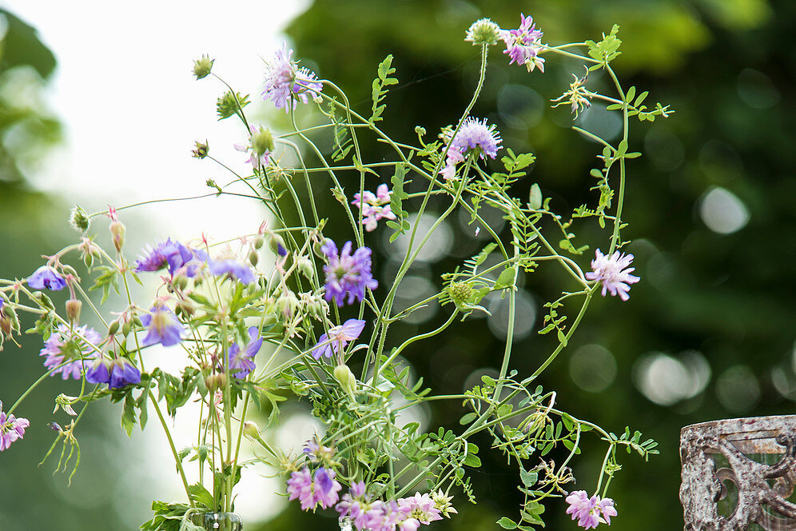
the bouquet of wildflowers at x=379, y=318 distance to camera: 1.07 m
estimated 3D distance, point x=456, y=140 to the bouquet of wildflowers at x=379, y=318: 0.14 m
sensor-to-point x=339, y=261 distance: 1.00 m
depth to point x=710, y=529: 1.12 m
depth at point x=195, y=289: 1.01 m
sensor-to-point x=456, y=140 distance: 1.10 m
